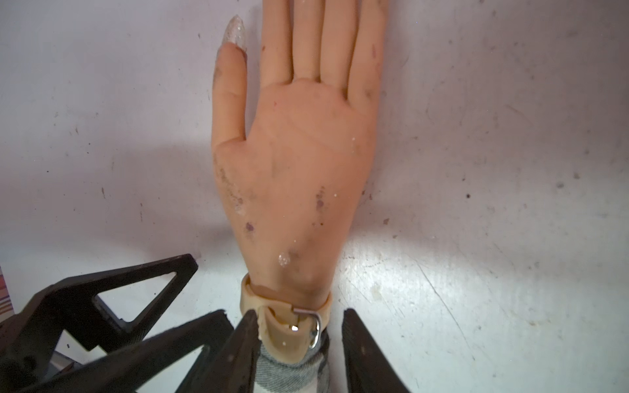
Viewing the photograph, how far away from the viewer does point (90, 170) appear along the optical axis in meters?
0.219

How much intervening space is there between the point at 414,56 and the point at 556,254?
112mm

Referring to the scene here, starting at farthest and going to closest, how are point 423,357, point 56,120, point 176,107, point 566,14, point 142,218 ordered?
point 56,120
point 142,218
point 176,107
point 423,357
point 566,14

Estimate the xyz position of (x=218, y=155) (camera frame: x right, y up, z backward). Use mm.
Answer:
(-48, 21, -121)

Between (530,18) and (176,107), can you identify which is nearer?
(530,18)

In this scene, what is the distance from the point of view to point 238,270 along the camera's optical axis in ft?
0.579

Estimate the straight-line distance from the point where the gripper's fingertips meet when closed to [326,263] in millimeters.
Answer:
28

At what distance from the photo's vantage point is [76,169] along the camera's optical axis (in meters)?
0.228

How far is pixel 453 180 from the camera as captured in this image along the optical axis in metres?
0.114

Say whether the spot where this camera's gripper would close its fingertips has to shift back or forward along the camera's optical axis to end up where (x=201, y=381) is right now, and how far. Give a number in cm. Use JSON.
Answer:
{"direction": "back", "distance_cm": 3.4}

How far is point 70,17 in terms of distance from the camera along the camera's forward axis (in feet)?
0.628

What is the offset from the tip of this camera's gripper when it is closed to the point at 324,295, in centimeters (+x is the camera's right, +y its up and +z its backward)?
(1.0, 0.0, -2.5)

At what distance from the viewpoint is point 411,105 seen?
0.114 metres

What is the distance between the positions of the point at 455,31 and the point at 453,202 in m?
0.077

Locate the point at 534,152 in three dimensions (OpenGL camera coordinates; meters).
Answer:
(0.106, 0.019, -0.101)

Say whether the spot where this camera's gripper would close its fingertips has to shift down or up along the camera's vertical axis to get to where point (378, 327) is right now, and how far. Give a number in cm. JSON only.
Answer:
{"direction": "down", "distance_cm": 2.9}

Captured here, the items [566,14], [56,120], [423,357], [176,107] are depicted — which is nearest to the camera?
[566,14]

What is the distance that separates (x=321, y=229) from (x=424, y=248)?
64 millimetres

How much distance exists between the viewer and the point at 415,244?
0.127 metres

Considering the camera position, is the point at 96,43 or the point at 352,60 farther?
the point at 96,43

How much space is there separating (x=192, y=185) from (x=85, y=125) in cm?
13.6

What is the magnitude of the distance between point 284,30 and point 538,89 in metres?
0.120

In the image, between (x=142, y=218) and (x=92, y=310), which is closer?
(x=92, y=310)

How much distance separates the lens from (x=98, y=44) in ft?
0.607

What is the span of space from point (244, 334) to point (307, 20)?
0.427ft

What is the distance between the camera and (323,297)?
120 mm

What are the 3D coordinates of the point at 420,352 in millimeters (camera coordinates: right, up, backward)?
(72, -91, -138)
